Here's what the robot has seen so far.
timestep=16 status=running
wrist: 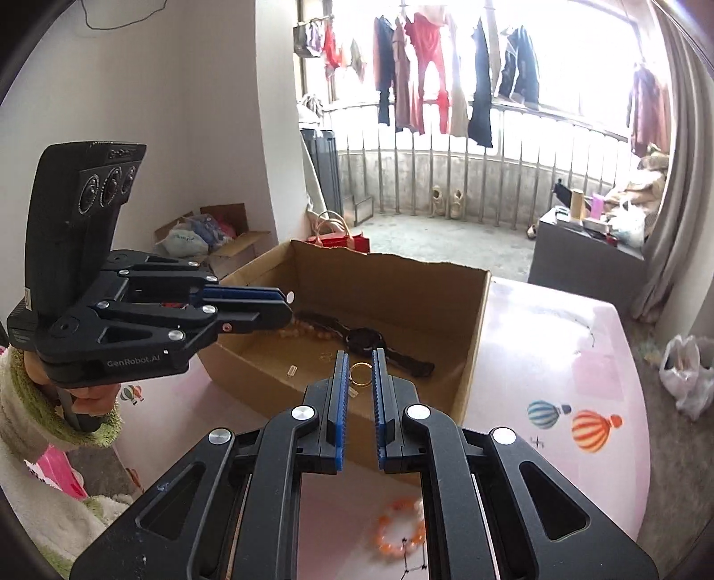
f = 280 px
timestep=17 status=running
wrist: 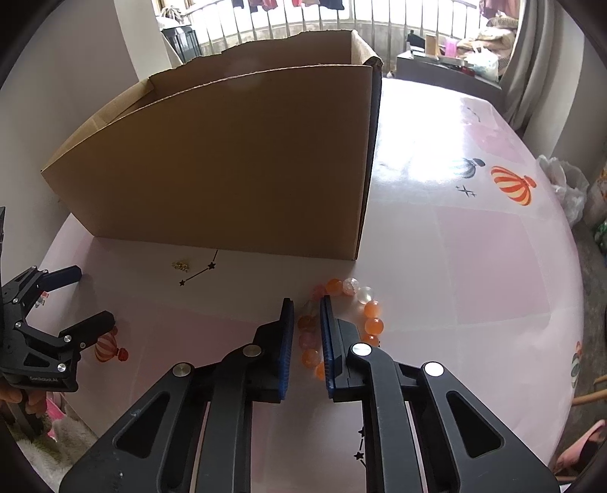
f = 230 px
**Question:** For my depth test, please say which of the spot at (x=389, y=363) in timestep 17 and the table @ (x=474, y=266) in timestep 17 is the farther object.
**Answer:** Given the spot at (x=389, y=363) in timestep 17 and the table @ (x=474, y=266) in timestep 17, the farther one from the lens is the table @ (x=474, y=266) in timestep 17.

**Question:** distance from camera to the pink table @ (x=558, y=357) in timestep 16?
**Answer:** The pink table @ (x=558, y=357) in timestep 16 lies at roughly 28.5 cm from the camera.

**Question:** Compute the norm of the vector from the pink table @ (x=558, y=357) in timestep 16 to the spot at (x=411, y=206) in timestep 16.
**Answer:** The distance from the pink table @ (x=558, y=357) in timestep 16 to the spot at (x=411, y=206) in timestep 16 is 200.5 cm.

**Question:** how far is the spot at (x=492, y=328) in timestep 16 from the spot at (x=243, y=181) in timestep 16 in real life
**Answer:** The direct distance between the spot at (x=243, y=181) in timestep 16 and the spot at (x=492, y=328) in timestep 16 works out to 109.0 cm.

